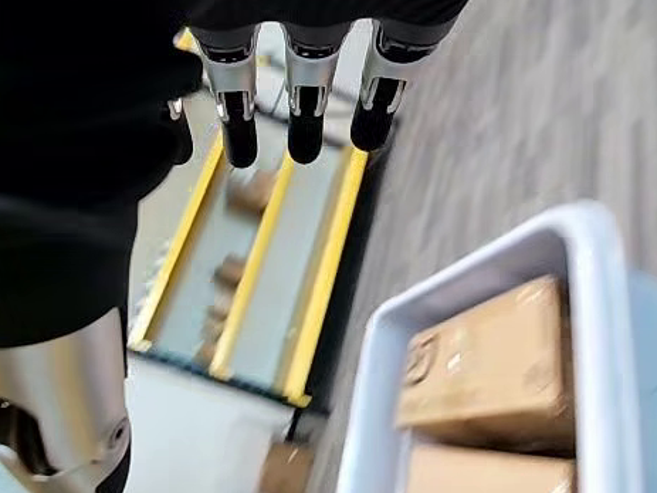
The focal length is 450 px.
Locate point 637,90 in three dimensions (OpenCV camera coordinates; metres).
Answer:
(0.627, -0.319, 0.971)

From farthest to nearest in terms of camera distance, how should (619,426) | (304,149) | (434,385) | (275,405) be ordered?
(275,405) > (434,385) > (619,426) > (304,149)

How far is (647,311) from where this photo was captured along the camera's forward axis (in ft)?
1.249

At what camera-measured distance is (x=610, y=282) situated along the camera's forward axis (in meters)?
0.353

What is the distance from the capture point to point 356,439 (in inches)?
24.20

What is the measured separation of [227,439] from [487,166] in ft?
4.399

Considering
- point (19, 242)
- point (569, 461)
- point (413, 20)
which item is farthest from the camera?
point (569, 461)

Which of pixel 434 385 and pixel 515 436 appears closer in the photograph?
pixel 515 436

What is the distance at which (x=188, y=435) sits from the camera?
1674 mm

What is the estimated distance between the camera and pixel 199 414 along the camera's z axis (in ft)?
5.563

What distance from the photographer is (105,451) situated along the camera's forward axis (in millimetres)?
85

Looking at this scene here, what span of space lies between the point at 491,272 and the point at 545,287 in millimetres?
55

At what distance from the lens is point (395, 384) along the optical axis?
2.113 feet

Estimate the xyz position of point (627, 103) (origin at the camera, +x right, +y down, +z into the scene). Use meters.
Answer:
(0.614, -0.297, 0.984)

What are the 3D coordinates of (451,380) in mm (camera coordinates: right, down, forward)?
(139, 151, 528)

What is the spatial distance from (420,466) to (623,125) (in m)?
0.815

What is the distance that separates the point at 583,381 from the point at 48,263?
346mm

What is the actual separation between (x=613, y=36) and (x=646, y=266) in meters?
0.588

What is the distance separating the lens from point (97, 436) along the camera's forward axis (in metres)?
0.082

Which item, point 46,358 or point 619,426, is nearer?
point 46,358

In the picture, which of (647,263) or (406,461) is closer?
(406,461)

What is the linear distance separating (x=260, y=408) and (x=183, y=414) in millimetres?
295

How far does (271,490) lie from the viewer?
62.41 inches
